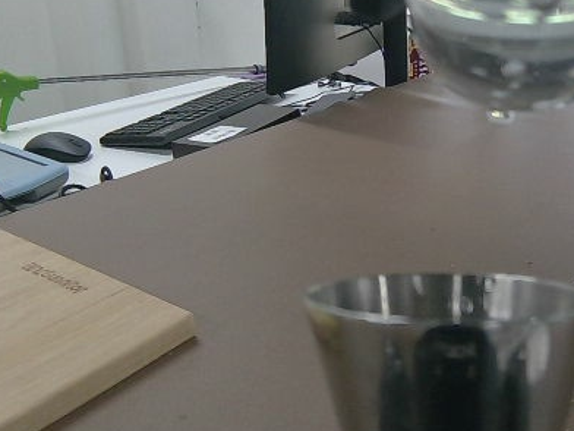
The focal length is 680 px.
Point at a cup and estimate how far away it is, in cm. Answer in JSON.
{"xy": [454, 368], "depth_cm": 10.9}
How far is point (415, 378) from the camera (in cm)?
10.9
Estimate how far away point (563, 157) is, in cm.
76.8
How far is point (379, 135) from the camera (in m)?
0.859
